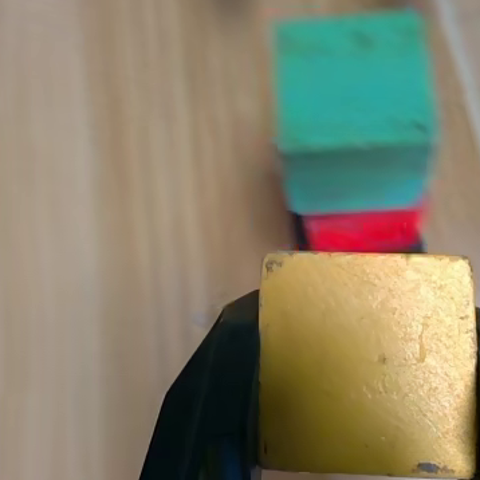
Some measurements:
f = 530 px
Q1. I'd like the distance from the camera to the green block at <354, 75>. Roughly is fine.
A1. It's 0.14 m away.

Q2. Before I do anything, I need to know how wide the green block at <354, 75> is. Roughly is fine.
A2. Somewhere near 0.04 m.

